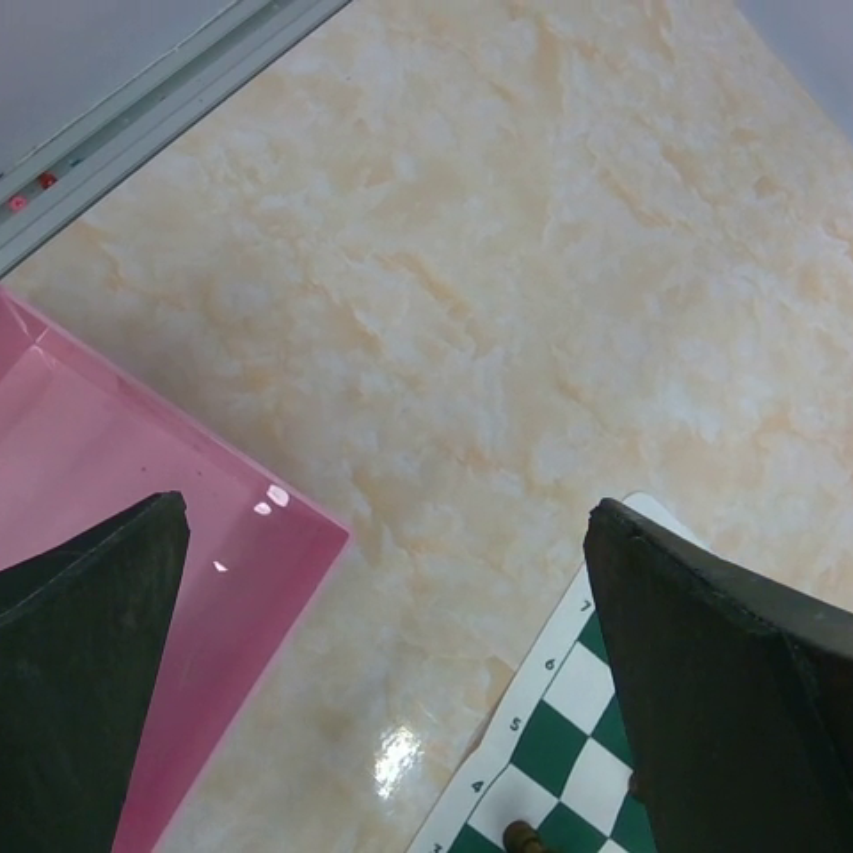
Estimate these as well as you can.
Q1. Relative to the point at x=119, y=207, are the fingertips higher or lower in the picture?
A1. The fingertips are lower in the picture.

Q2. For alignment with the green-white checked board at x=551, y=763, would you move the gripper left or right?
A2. I'd say right.

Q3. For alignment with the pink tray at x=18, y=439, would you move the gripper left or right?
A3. I'd say left.

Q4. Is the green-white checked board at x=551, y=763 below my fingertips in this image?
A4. Yes.

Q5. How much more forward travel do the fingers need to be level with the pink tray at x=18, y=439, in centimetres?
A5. Looks like 11.2 cm.

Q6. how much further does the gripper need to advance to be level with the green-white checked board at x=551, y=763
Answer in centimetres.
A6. Looks like 1.9 cm.

